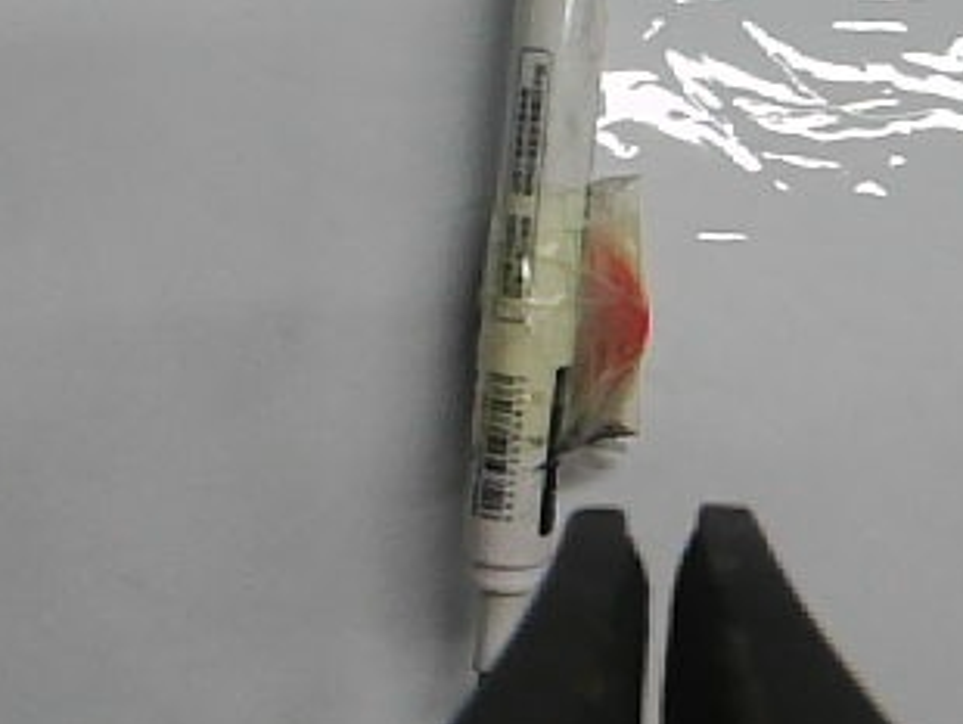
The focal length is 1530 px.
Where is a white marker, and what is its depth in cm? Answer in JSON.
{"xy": [529, 284], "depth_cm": 24.2}
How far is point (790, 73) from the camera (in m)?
0.271
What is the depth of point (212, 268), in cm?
25.9
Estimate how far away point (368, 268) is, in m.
0.263
